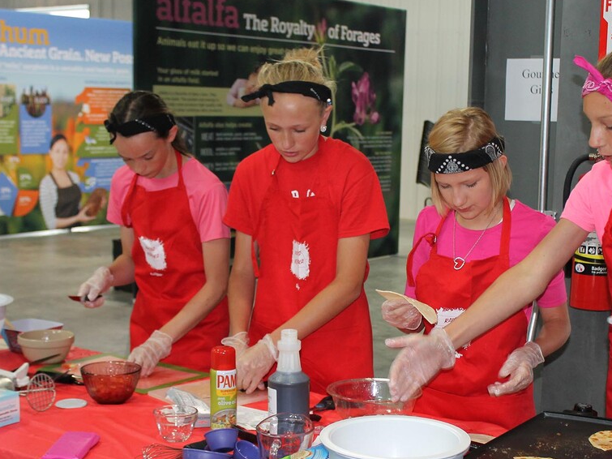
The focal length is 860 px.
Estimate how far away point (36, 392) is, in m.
2.156
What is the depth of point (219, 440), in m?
1.759
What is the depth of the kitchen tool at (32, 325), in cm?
270.7
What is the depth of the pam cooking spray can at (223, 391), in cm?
192.0
